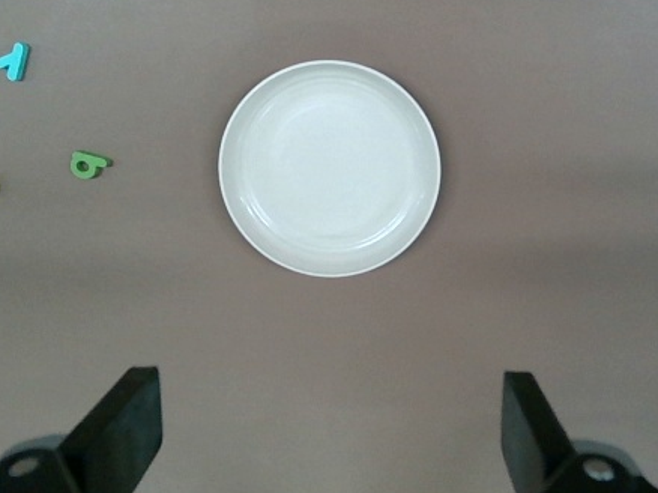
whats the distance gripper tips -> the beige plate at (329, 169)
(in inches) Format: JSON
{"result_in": 15.1}
